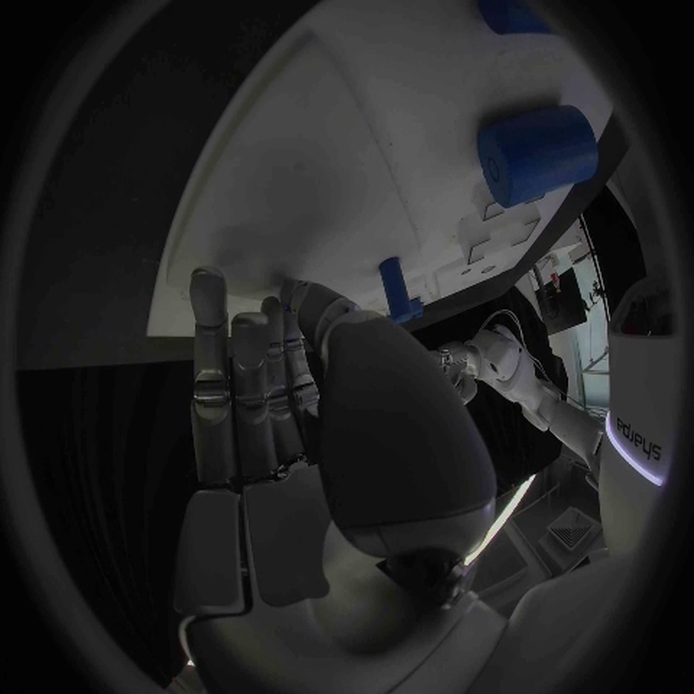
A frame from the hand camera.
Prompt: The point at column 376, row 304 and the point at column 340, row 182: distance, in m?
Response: 0.195m

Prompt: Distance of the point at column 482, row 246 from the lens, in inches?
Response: 5.4in

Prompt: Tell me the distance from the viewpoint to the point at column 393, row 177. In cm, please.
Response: 8.4cm

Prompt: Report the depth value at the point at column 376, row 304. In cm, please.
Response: 26.6cm

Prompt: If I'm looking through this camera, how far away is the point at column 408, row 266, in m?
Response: 0.185m

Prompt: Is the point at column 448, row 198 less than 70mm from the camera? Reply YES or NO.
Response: NO

